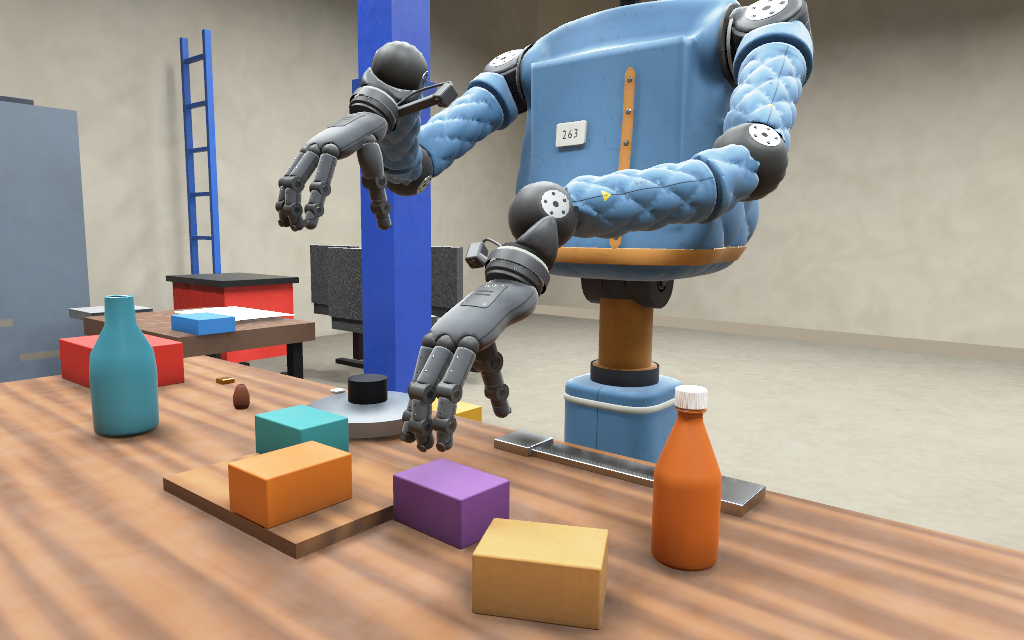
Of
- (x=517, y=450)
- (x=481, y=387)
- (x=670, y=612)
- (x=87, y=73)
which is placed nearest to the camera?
(x=670, y=612)

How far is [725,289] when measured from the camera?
8.527 meters

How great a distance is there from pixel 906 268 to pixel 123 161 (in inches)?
299.61

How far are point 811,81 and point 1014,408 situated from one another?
15.405 feet

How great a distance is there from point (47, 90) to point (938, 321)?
27.457 feet

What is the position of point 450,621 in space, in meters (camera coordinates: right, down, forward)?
(-0.047, 0.231, 0.518)

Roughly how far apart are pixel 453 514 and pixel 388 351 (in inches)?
93.97

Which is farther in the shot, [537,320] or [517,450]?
[537,320]

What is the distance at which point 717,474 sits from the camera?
1.953 feet

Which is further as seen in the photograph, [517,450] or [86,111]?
[86,111]

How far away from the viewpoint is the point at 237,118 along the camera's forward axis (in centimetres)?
609.6

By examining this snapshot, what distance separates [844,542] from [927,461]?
124.16 inches

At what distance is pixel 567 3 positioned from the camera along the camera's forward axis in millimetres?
9574

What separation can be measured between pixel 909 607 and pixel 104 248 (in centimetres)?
601.0

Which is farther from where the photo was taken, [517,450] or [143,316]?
[143,316]

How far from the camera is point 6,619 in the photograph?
20.25 inches

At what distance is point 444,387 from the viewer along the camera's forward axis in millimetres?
577

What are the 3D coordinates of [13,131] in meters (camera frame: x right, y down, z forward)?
(-2.702, -1.022, 3.661)

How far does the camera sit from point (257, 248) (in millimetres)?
6360

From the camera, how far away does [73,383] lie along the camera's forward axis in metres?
1.303

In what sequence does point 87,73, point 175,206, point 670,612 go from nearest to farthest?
point 670,612 < point 87,73 < point 175,206

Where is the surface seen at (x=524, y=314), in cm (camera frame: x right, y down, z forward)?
(1.2, -0.5, 63.3)

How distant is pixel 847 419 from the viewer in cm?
401.9
